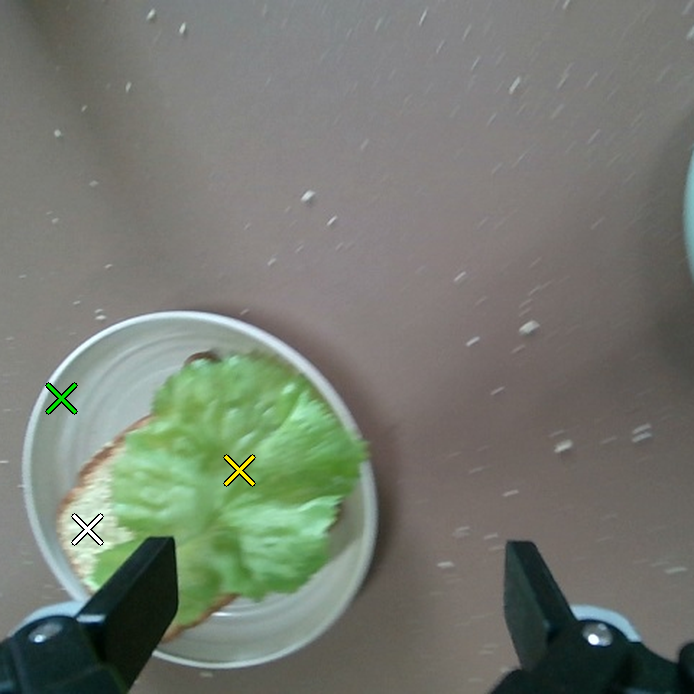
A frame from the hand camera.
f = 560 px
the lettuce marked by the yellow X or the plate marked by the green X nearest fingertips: lettuce
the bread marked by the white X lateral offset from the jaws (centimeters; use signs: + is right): -15.4
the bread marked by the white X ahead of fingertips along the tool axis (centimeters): 14.3
